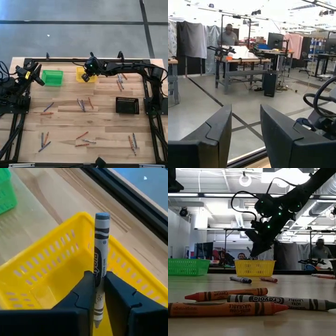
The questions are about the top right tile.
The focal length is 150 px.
- point (x=182, y=120) or point (x=224, y=54) in front: point (x=182, y=120)
- depth reading for point (x=252, y=103): 3.3 m
- point (x=234, y=79) distance from viewpoint: 4.1 m
- point (x=173, y=35) camera distance: 3.7 m
- d(point (x=173, y=35), point (x=279, y=49)): 3.1 m
- camera range to point (x=241, y=74): 3.8 m
